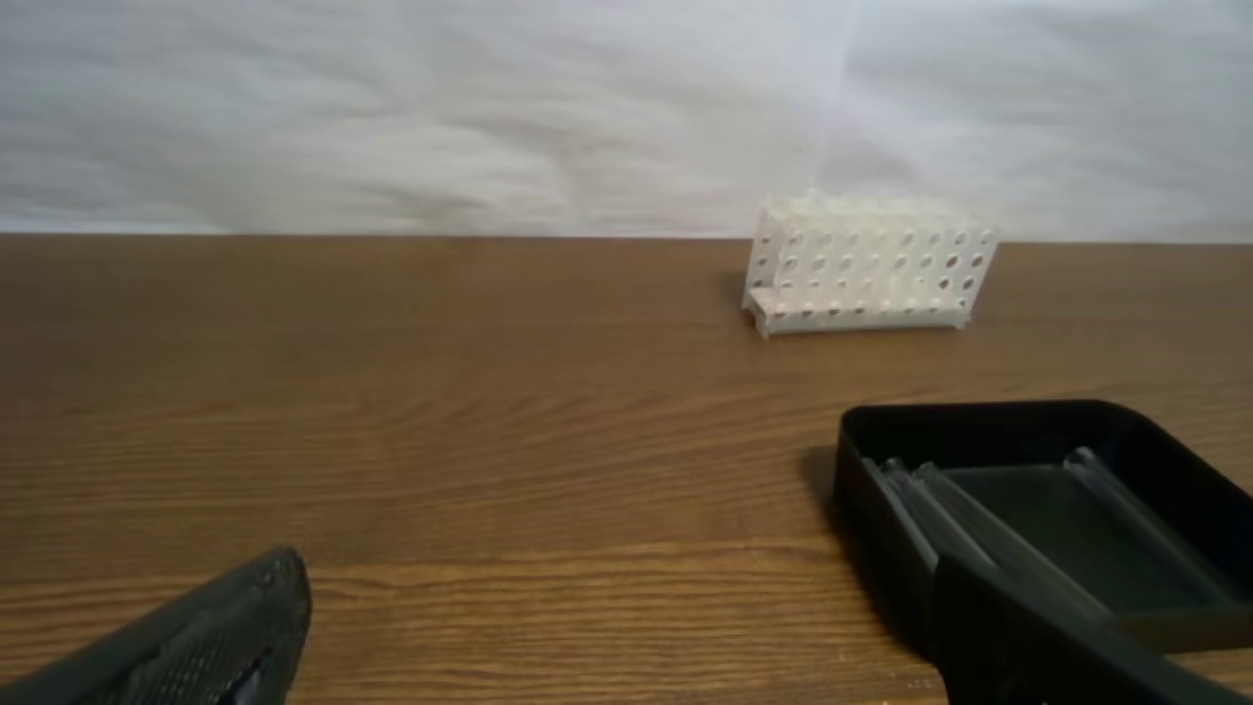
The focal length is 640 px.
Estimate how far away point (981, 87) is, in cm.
59.1
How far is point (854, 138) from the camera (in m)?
0.605
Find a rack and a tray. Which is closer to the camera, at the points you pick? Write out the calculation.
Rack: at (870, 265), depth ≈ 45.8 cm
Tray: at (874, 480), depth ≈ 29.2 cm
Depths: 29.2 < 45.8
Closer to the camera: tray
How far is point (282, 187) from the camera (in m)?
0.570
